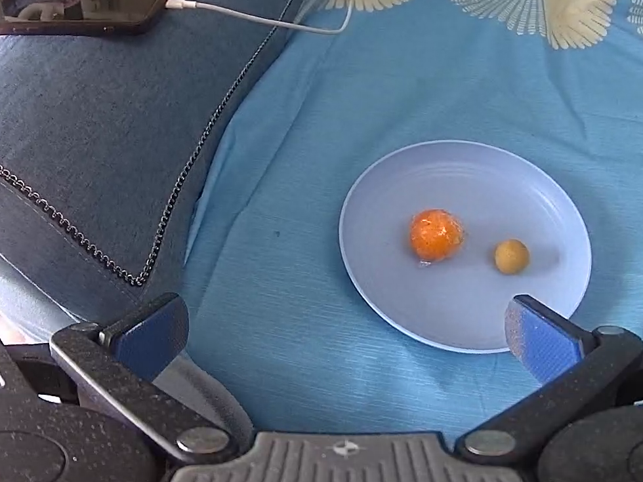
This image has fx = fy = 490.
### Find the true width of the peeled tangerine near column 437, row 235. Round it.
Roughly 4 cm

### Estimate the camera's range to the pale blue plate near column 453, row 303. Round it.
Roughly 34 cm

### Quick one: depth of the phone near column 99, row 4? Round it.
Roughly 32 cm

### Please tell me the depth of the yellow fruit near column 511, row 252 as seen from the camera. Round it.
Roughly 35 cm

